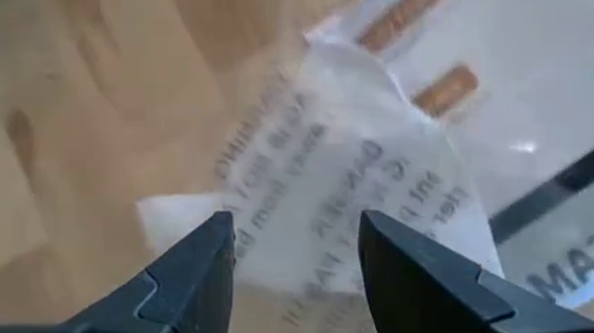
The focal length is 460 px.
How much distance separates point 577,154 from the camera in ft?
0.510

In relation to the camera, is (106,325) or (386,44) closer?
(106,325)

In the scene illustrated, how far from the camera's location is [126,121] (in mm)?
174

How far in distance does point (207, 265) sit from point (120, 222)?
0.363ft

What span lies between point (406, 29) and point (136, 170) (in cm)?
11.2

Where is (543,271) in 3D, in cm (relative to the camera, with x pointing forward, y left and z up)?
(15.4, -7.8, -3.3)

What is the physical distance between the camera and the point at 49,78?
7.03 inches

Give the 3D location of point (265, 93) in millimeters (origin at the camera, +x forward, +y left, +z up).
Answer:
(168, 12, 27)

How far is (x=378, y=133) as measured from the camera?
162 mm

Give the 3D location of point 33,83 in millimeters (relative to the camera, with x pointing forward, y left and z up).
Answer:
(179, 108, 34)

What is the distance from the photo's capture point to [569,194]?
6.10 inches

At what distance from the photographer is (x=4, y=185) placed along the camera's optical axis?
178 mm

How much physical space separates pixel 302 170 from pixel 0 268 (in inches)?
5.02

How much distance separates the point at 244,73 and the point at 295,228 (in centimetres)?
6.0

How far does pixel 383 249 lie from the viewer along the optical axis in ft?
0.301

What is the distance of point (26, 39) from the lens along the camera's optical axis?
0.181m

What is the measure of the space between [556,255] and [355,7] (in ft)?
0.348

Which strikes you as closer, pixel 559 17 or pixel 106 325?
pixel 106 325

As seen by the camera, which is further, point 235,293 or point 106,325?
point 235,293

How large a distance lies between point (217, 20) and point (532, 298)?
142 mm

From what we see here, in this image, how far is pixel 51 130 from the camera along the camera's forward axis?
0.581 ft
